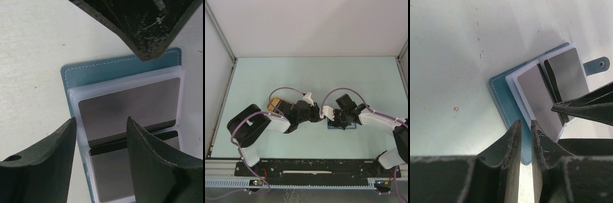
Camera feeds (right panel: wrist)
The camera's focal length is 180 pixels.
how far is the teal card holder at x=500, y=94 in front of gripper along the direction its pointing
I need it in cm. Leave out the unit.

4.5

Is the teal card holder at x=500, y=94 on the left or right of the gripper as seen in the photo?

left

